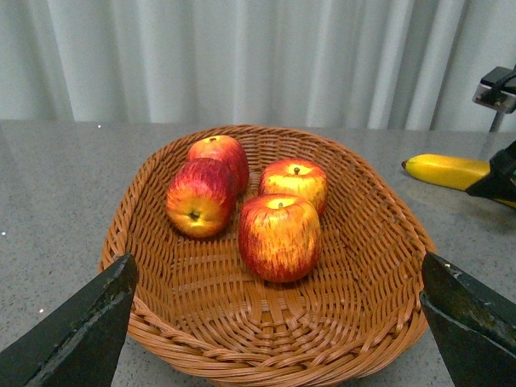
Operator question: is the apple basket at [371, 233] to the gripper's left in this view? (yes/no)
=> No.
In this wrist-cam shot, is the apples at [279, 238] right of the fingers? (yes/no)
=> Yes.
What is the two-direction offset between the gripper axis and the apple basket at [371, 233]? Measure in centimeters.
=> 10.4 centimeters right, 11.5 centimeters down.
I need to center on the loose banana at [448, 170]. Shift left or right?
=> Right.
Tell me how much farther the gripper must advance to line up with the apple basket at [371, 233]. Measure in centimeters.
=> 16.0 centimeters.
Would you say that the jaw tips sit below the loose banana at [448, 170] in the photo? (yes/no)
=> Yes.
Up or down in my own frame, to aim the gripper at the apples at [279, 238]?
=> Down.
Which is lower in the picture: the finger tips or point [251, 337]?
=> Point [251, 337].
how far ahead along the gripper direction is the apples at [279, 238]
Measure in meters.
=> 0.124 meters.
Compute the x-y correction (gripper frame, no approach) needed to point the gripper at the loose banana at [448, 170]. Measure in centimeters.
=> 26.0 centimeters right, 13.3 centimeters down.
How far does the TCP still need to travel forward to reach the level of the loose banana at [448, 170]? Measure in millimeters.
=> 316 millimeters.
